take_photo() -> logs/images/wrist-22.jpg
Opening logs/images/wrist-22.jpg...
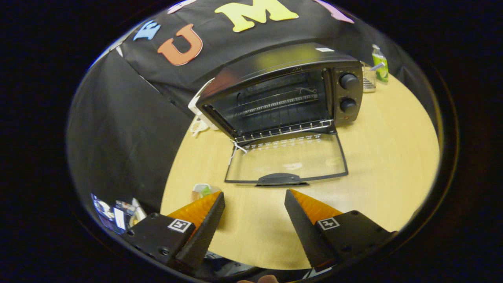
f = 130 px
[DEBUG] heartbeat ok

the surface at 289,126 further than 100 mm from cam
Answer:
yes
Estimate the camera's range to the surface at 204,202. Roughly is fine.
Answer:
Close to 112 mm.
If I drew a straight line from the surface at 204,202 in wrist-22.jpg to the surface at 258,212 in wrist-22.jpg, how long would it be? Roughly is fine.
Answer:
Around 197 mm.
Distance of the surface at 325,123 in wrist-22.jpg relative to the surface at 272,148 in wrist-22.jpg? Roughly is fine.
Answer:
roughly 160 mm
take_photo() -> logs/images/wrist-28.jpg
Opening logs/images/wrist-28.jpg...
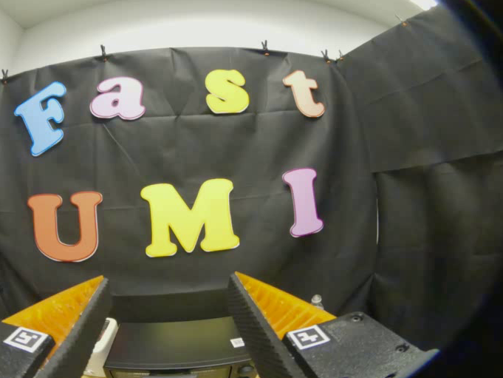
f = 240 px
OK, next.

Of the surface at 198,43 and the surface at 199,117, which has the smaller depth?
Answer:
Pretty sure it's the surface at 199,117.
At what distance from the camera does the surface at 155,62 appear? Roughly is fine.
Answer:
Around 916 mm.
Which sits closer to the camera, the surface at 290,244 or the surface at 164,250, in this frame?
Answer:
The surface at 164,250, by the look of it.
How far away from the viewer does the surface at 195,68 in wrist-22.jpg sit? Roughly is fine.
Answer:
Estimated at 534 mm.
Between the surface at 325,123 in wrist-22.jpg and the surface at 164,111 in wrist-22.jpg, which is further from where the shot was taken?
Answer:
The surface at 164,111 in wrist-22.jpg, it's more distant.
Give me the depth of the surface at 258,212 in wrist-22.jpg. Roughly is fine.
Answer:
Its depth is about 258 mm.
